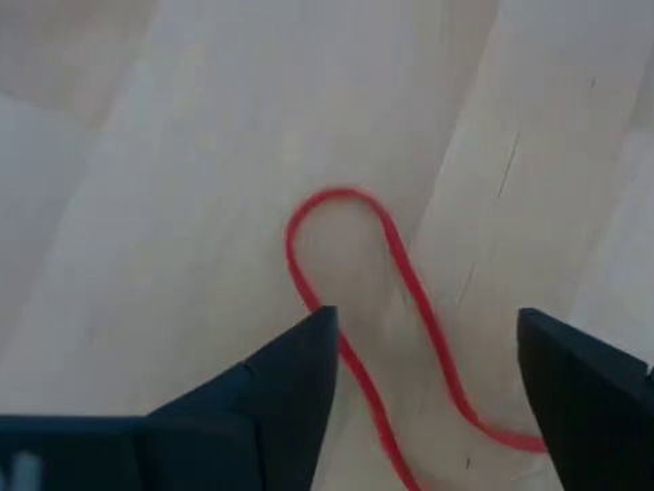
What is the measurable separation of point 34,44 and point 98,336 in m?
0.08

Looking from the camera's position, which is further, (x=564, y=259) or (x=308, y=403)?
(x=564, y=259)

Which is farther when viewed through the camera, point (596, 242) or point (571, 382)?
point (596, 242)

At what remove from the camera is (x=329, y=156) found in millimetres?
122

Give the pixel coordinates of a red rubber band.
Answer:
(409, 285)

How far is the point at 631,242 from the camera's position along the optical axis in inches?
4.45

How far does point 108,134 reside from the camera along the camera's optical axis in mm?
127

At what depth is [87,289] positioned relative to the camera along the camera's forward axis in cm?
12.3

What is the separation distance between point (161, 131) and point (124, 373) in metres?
0.07

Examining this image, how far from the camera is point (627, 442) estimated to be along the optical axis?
5.9 cm

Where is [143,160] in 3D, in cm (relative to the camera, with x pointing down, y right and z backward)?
(-2.3, -4.9, -12.6)

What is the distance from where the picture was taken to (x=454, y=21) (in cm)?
12.4

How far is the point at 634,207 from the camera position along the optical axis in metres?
0.11

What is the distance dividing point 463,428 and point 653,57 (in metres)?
0.12

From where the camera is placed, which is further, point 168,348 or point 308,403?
point 168,348

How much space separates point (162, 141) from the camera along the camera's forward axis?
0.413ft

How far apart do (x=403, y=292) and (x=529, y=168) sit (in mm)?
49

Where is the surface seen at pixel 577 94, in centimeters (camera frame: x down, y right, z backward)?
(-4.3, 7.1, -11.9)
